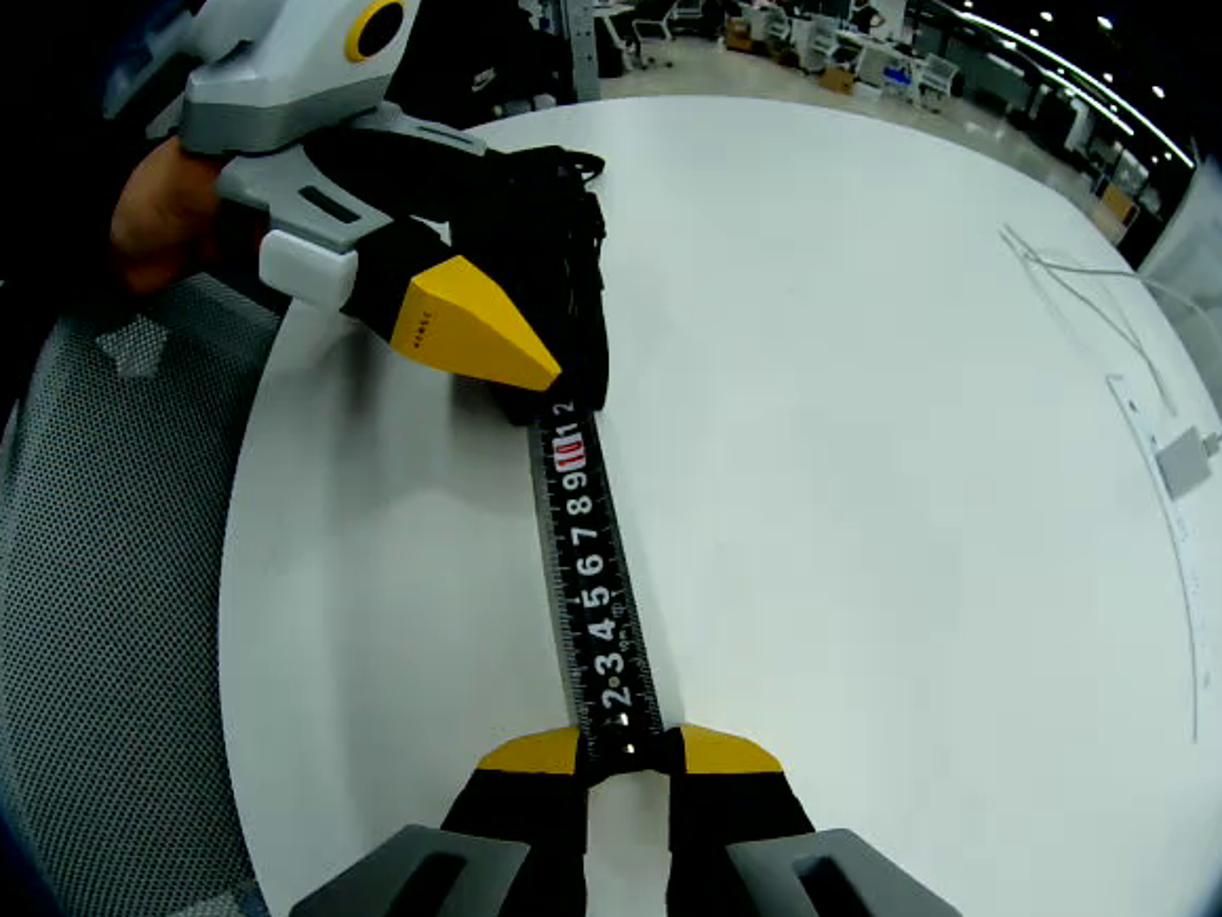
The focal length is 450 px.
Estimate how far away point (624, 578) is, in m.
0.119
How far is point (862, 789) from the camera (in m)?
0.109
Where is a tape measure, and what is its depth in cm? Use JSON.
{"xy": [605, 662], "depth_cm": 11.1}
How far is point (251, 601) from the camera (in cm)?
13.9
